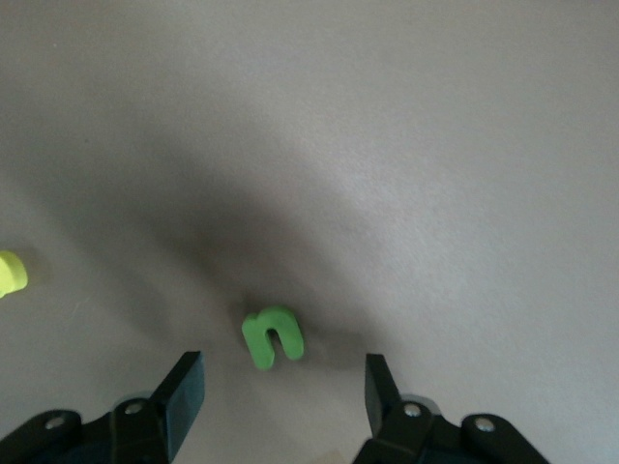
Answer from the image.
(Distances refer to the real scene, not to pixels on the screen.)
A straight line from point [170, 91] to point [265, 278] would be 94 millimetres long.
A straight line from point [600, 356] to point [416, 397] would be 92 millimetres long.
The camera sees point [265, 278] at a depth of 172 millimetres.
As far as I can tell, point [510, 283] is 175 millimetres from the camera.
In this image, the depth of point [600, 356] is roughly 178 millimetres.
